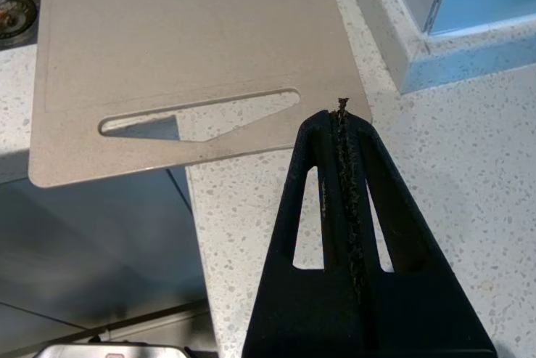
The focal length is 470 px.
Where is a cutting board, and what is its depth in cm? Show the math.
Pixel: (191, 16)
Opposite edges: (39, 33), (345, 33)
Span in the image = 345 - 39 = 306 px
True span: about 25.5 cm
Distance = focal length * true span / span in the image = 470 * 25.5 / 306 = 39.2 cm
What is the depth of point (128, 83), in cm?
36.6
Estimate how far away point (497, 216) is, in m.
0.320
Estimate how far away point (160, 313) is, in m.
0.987
